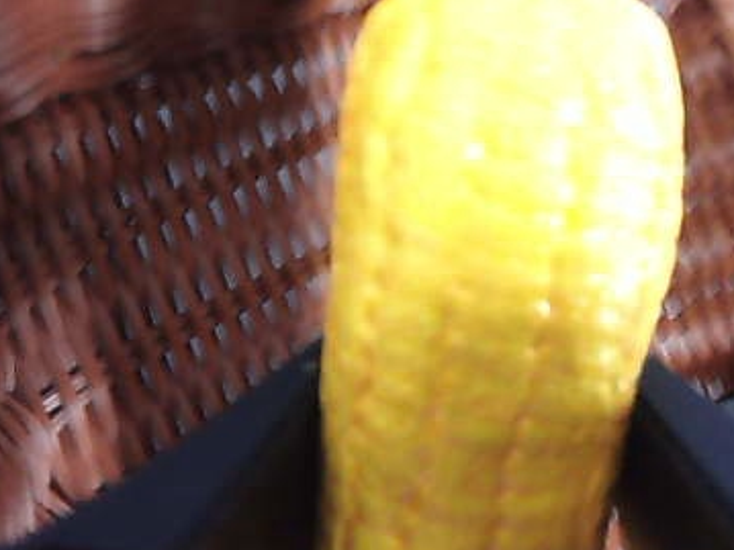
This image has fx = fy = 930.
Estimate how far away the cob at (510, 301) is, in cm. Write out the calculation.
Real size ≈ 4.3 cm
Endpoints: (329, 288), (661, 312)
Apparent size = √((661 − 329)² + (312 − 288)²) = 333 px
Distance = focal length × real size / apparent size = 930 × 4.3 / 333 = 12.0 cm
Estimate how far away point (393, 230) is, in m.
0.113
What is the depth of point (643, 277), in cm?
11.5
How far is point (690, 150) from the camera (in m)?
0.257
